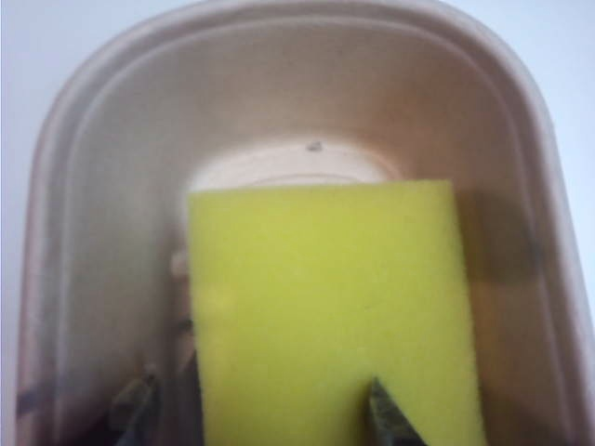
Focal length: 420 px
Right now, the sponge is 2.6 cm from the gripper tips.
